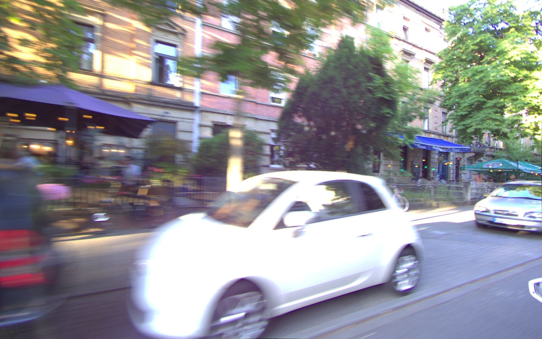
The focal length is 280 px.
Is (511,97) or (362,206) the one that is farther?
(511,97)

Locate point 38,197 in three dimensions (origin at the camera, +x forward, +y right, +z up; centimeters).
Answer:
(230, -194, -20)

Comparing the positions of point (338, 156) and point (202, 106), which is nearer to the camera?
point (338, 156)

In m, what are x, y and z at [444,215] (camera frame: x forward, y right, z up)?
(10.12, 6.23, -1.53)

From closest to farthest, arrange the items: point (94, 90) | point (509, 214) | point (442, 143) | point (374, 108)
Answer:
point (509, 214)
point (374, 108)
point (94, 90)
point (442, 143)

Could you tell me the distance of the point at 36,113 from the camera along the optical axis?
7932mm

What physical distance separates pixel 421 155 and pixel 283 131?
1894cm

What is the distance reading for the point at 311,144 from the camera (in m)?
10.7

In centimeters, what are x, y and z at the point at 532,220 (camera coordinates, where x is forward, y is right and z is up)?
(702, 655, -119)

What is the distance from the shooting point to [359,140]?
10.6 metres

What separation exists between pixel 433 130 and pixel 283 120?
65.5 ft

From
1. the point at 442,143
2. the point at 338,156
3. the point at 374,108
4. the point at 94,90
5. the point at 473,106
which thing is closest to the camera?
the point at 374,108

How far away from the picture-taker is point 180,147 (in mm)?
7198

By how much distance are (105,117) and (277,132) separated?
6.55m

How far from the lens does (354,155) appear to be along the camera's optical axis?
34.5 ft

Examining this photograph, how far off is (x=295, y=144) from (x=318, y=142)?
0.91 meters

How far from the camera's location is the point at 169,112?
44.4ft

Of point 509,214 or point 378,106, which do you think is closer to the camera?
point 509,214

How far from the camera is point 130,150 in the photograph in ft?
41.6

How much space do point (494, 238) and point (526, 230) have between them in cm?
206

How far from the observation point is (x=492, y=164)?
21.3 meters

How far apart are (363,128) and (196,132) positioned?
8.26 metres

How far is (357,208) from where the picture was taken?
10.5ft
